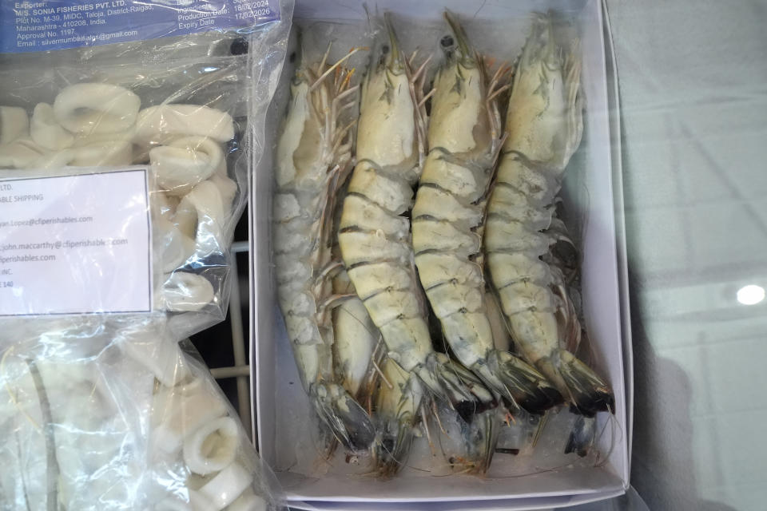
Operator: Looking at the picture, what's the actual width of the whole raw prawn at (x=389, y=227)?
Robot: Approx. 4.1 cm.
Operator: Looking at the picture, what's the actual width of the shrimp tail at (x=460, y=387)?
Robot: Approx. 2.2 cm.
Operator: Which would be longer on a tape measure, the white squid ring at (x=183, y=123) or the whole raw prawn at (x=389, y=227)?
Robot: The whole raw prawn.
